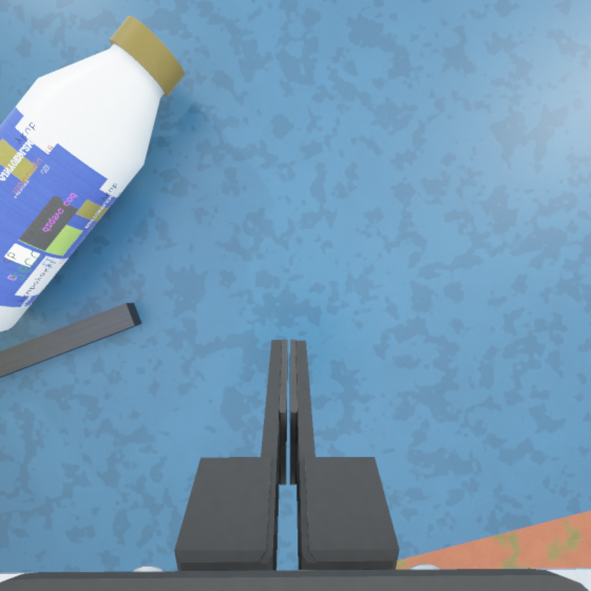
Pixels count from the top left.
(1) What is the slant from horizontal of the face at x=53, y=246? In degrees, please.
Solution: 75°.
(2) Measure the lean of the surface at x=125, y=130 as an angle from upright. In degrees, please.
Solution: 27°.
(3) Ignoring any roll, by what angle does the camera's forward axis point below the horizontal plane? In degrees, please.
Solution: 89°.
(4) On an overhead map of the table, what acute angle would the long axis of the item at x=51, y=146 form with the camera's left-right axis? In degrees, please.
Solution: 50°.
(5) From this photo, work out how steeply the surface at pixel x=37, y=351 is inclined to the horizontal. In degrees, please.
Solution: 0°.
